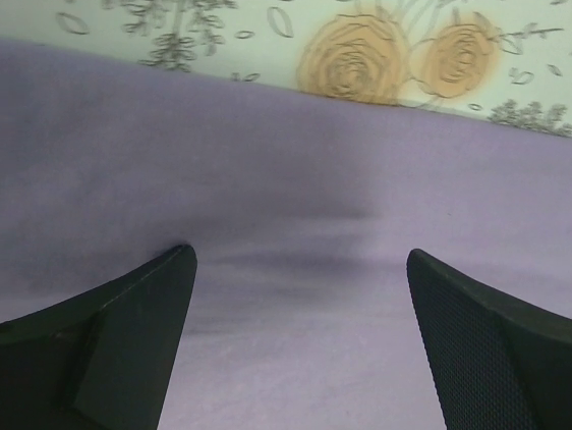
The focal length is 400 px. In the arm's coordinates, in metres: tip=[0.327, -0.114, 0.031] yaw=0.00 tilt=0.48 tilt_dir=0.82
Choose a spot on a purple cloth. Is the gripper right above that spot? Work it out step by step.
Purple cloth: at (303, 197)
Where the gripper would land: (286, 236)
Gap right in the picture: about 0.008 m
Gap up in the picture: about 0.017 m
Picture right, in the arm's axes = (cos(yaw), sin(yaw)) = (cos(0.00), sin(0.00)) = (1.000, 0.000)
Picture up, in the arm's axes = (-sin(yaw), cos(yaw)) = (0.000, 1.000)
Move = gap right * picture right + gap up * picture up = 0.008 * (1.000, 0.000) + 0.017 * (0.000, 1.000) = (0.008, 0.017) m
New position = tip + move = (0.327, -0.114) + (0.008, 0.017) = (0.335, -0.097) m
Distance to move = sqrt(0.008^2 + 0.017^2) = 0.019 m
Lined up (within 0.02 m)? 0.019 < 0.02, so yes
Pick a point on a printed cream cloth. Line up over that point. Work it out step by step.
Printed cream cloth: at (523, 44)
Where the gripper would land: (286, 236)
Gap right in the picture: about 0.093 m
Gap up in the picture: about 0.069 m
Picture right, in the arm's axes = (cos(yaw), sin(yaw)) = (cos(0.00), sin(0.00)) = (1.000, 0.000)
Picture up, in the arm's axes = (-sin(yaw), cos(yaw)) = (0.000, 1.000)
Move = gap right * picture right + gap up * picture up = 0.093 * (1.000, 0.000) + 0.069 * (0.000, 1.000) = (0.093, 0.069) m
New position = tip + move = (0.327, -0.114) + (0.093, 0.069) = (0.420, -0.045) m
Distance to move = sqrt(0.093^2 + 0.069^2) = 0.116 m
Already lined up (within 0.02 m)? 0.116 >= 0.02, so no
